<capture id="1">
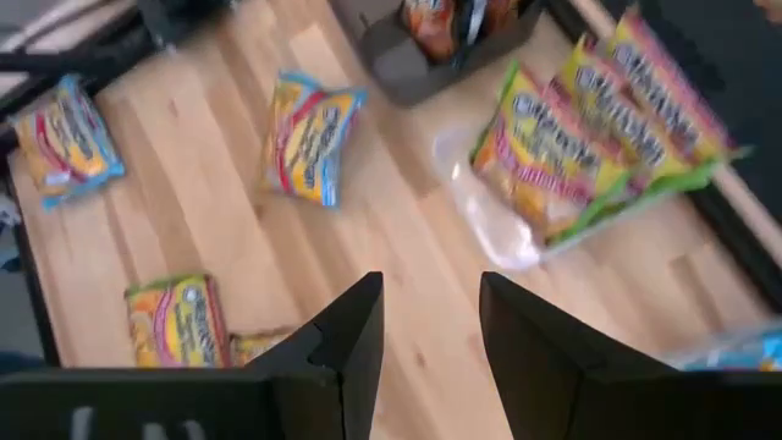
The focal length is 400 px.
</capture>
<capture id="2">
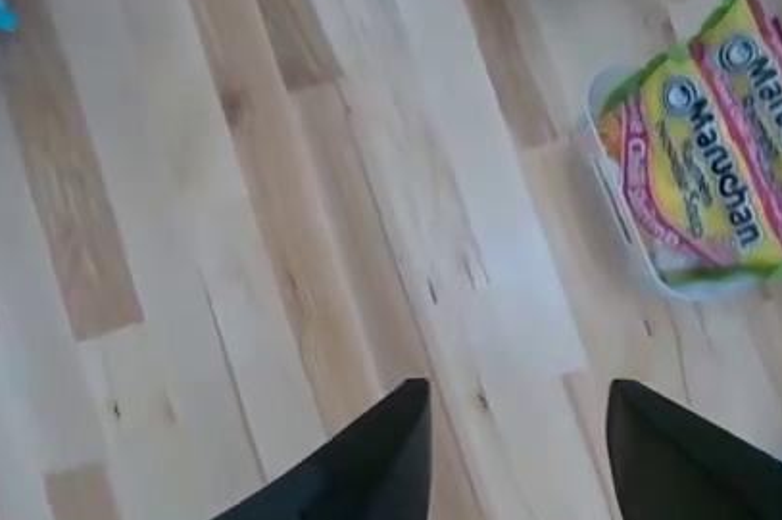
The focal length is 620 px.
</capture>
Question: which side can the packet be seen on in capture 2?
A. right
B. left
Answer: A

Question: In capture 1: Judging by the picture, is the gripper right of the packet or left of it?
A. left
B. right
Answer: B

